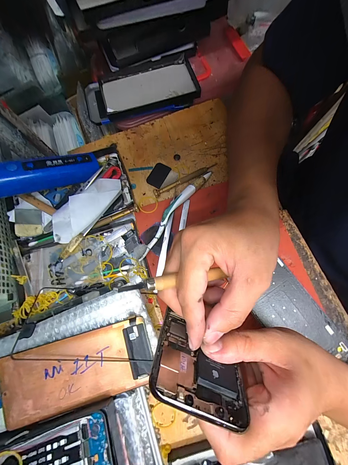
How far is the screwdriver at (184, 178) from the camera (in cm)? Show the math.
Edges: (153, 194), (216, 164)
Actual span parallel to the image plane ≈ 10.8 cm
Span in pixels = sqrt((216 - 153)^2 + (194 - 164)^2) = 70 px
Focal length ≈ 190 px
Depth = focal length * actual span / span in pixels = 190 * 10.8 / 70 = 29.3 cm
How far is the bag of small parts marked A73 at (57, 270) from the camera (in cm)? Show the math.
Edges: (28, 274), (101, 257)
Actual span parallel to the image plane ≈ 10.4 cm
Span in pixels = sqrt((101 - 28)^2 + (274 - 257)^2) = 75 px
Depth = focal length * actual span / span in pixels = 190 * 10.4 / 75 = 26.3 cm
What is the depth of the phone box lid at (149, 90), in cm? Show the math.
Edges: (102, 98), (196, 77)
Actual span parallel to the image plane ≈ 17.7 cm
Span in pixels = sqrt((196 - 102)^2 + (98 - 77)^2) = 96 px
Depth = focal length * actual span / span in pixels = 190 * 17.7 / 96 = 35.0 cm
